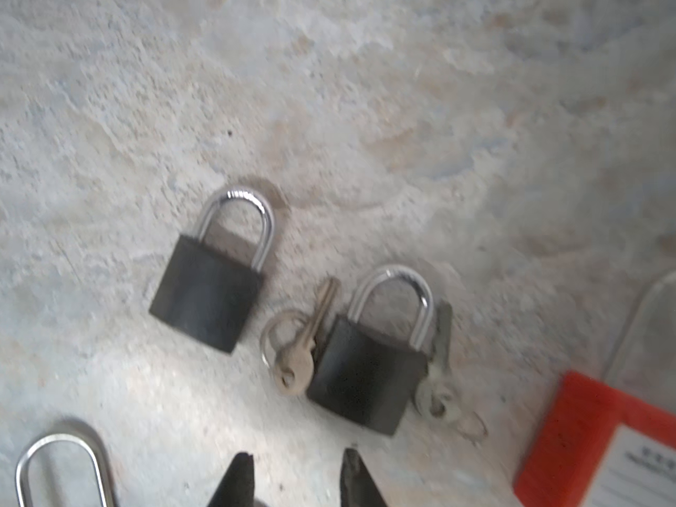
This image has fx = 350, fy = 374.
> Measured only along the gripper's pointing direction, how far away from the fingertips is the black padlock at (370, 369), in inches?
1.0 inches
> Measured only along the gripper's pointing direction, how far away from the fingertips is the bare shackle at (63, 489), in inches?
1.0 inches
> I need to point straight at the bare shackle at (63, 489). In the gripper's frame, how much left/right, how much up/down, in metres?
left: 0.086 metres / down: 0.045 metres
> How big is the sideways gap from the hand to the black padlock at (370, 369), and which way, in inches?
right: 1.1 inches
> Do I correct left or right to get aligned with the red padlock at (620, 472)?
right
